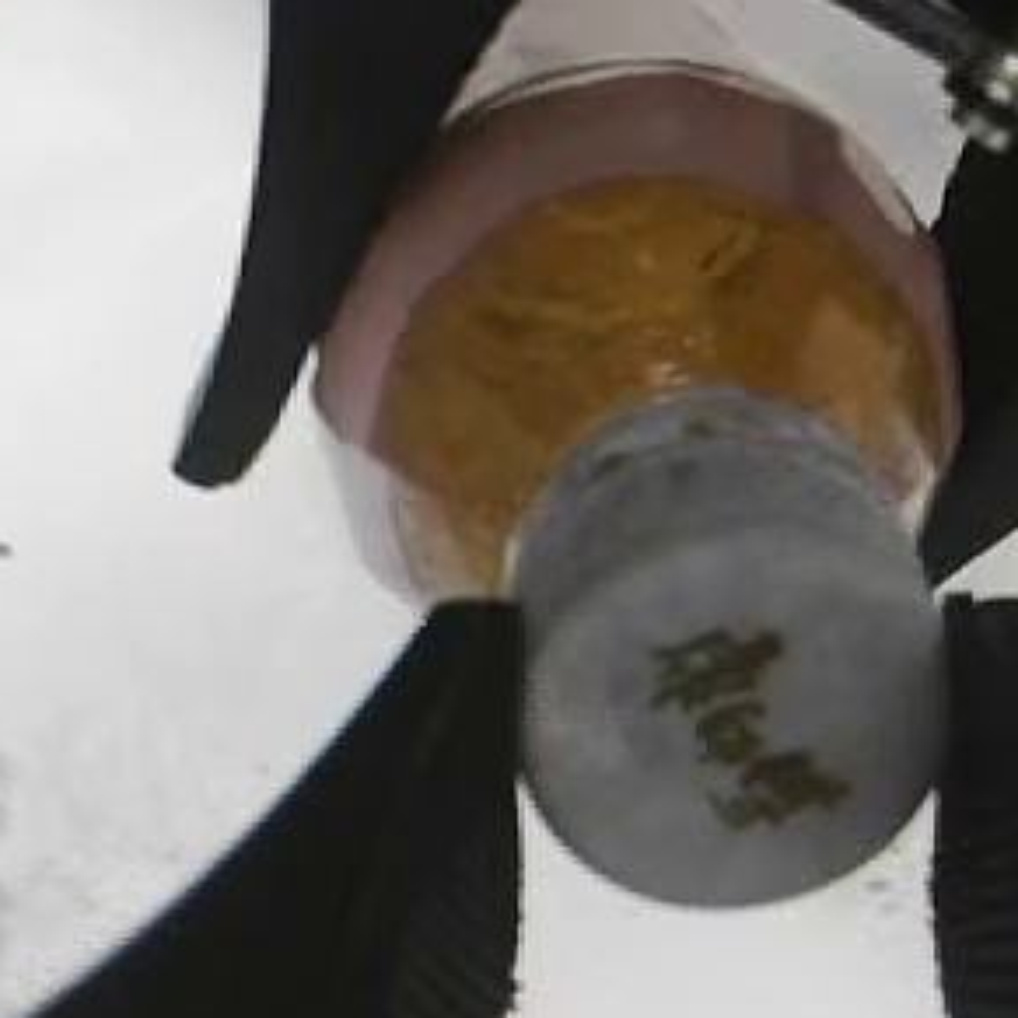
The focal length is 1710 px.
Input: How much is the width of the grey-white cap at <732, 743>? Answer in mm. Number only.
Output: 26
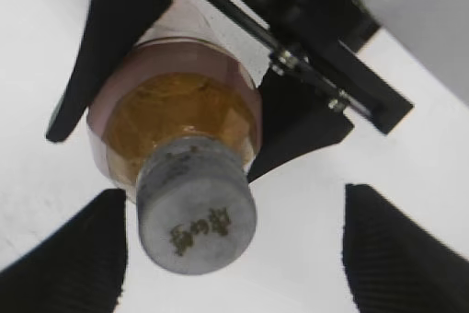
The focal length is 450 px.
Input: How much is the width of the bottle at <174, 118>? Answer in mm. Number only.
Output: 58
